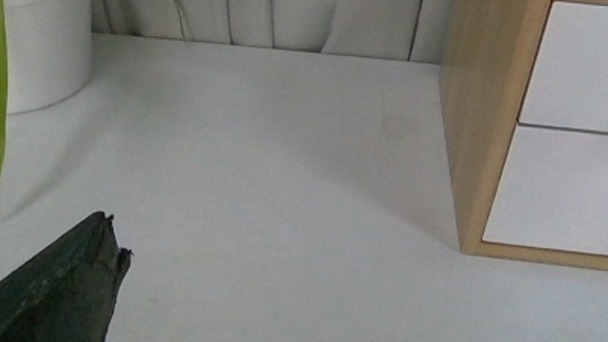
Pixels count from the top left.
To grab the drawer near (x=598, y=50), do I steer left or right?
right
Determine the axial distance between the fingertips and the drawer near (x=598, y=50). Give it in inches. Round it. Leave out the unit.
9
